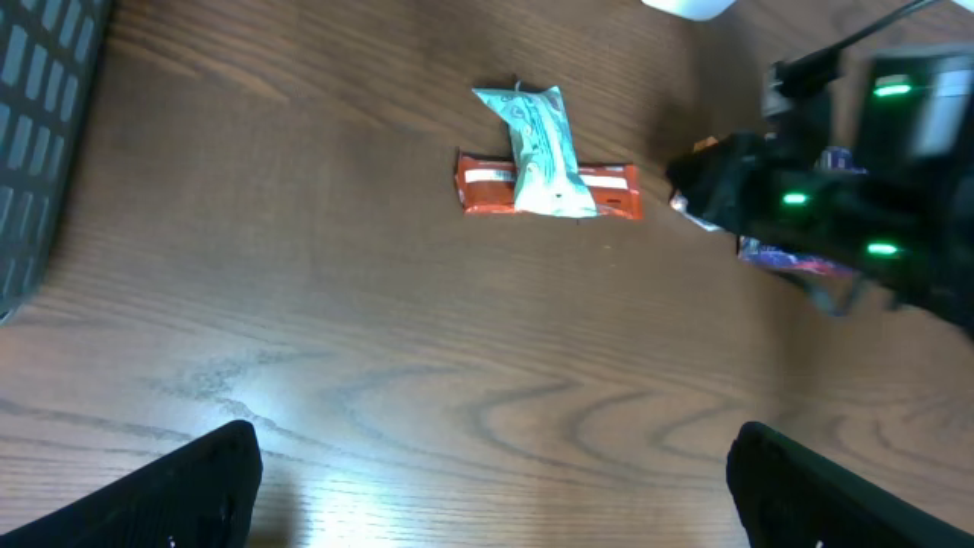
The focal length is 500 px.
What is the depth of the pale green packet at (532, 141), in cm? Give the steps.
Real size ≈ 10.4 cm
Endpoints: (516, 90), (555, 215)
Size in pixels = sqrt((555 - 516)^2 + (215 - 90)^2) = 131 px
Distance = focal length * real size / size in pixels = 500 * 10.4 / 131 = 39.7 cm
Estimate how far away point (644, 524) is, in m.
0.478
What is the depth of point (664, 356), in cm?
48.2
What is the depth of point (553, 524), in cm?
44.6
